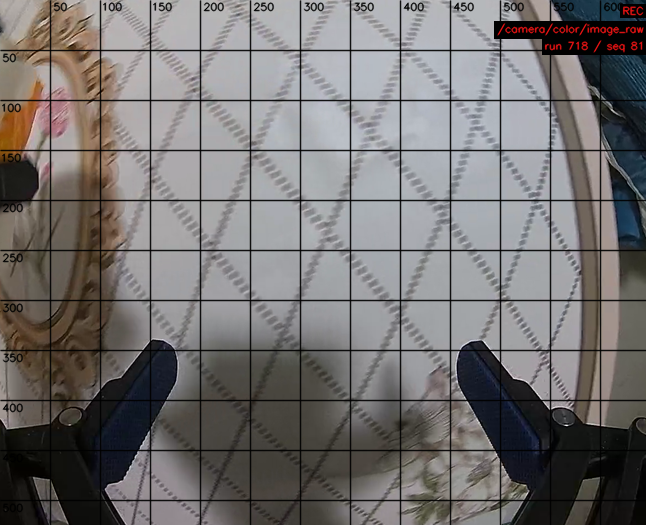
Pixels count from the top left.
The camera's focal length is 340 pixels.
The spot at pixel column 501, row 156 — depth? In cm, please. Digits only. 18.5
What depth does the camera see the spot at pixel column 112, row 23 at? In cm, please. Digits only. 18.0
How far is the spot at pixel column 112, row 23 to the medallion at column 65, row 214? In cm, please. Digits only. 15.6
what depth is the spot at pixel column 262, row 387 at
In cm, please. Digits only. 20.0
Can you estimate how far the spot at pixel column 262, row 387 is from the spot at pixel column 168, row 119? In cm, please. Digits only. 18.1
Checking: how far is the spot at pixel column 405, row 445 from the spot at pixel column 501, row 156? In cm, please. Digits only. 19.9
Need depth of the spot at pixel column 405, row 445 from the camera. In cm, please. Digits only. 20.2
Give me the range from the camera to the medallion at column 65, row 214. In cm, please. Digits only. 19.4
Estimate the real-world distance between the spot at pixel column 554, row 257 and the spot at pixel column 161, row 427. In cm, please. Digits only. 29.8
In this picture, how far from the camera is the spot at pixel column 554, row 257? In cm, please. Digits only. 18.9
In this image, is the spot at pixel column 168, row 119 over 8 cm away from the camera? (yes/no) yes
